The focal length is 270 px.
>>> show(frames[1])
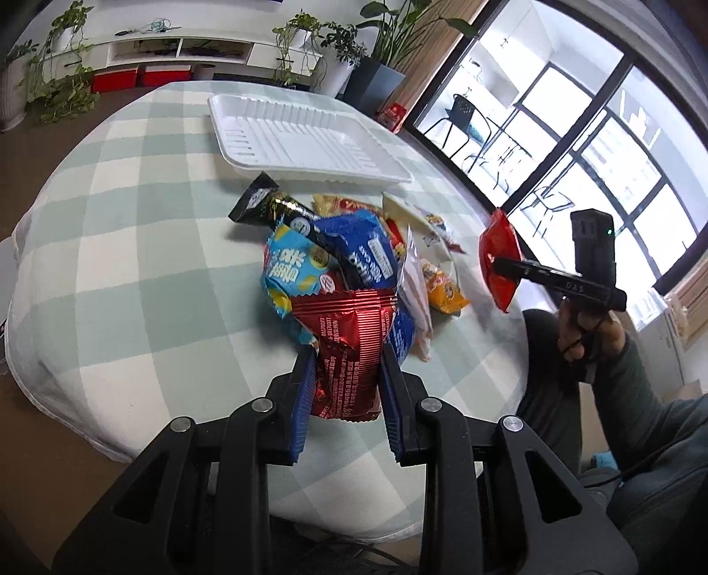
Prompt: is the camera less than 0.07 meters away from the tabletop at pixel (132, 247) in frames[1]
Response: Nope.

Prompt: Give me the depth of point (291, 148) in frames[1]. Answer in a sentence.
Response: That's 0.336 meters.

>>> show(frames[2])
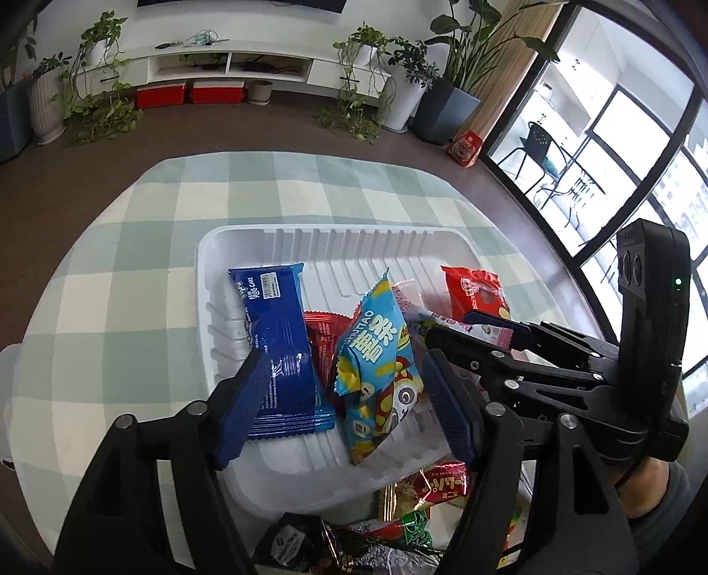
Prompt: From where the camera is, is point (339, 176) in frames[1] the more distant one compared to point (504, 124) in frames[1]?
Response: Nope.

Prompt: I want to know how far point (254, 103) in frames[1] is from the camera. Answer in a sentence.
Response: I'd estimate 0.337 meters.

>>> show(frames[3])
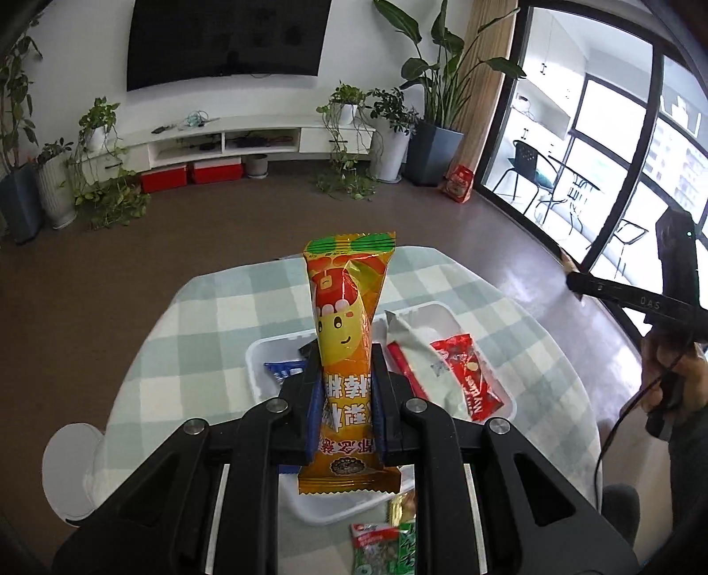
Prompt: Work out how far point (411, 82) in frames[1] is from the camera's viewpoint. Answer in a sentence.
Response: That's 2.154 meters.

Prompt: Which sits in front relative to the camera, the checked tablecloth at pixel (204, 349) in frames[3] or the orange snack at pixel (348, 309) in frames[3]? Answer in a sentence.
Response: That's the orange snack.

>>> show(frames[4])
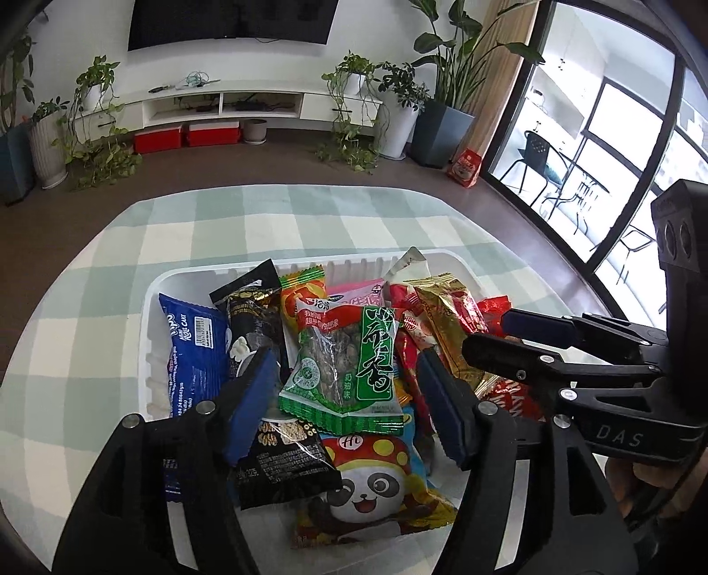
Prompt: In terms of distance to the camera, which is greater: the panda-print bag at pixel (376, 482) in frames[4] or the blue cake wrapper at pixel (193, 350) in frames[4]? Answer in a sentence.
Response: The blue cake wrapper sits farther back.

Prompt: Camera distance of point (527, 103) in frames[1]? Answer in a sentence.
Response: Its depth is about 2.455 meters.

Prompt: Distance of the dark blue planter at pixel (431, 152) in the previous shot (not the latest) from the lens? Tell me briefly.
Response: Approximately 2.015 meters.

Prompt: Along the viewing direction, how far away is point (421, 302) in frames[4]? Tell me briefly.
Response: Roughly 0.176 meters from the viewpoint.

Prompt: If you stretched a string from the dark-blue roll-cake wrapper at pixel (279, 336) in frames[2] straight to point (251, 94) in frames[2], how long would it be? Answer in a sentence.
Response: It's about 1.880 meters.

